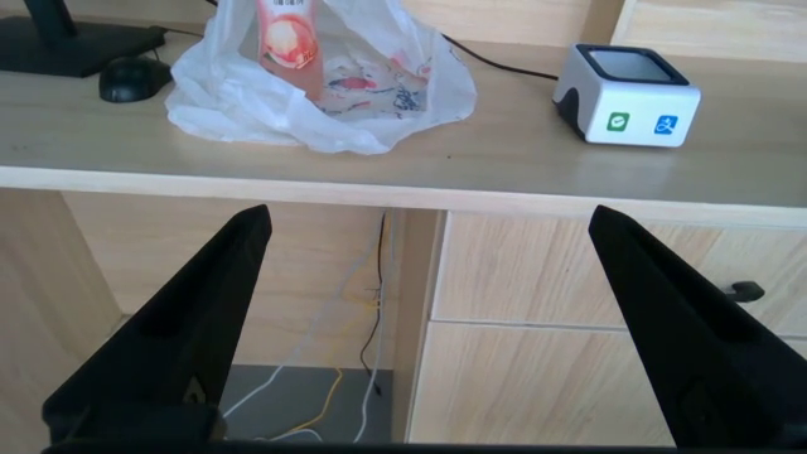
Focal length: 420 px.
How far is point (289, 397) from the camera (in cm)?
118.5
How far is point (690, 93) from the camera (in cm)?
37.8
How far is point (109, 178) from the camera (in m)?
0.317
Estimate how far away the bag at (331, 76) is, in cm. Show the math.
Physical size ~ 30.3 cm
Opposite edges: (173, 76), (470, 76)
Size in pixels = 470 - 173 = 297 px
Depth = focal length * physical size / size in pixels = 420 * 30.3 / 297 = 42.8 cm
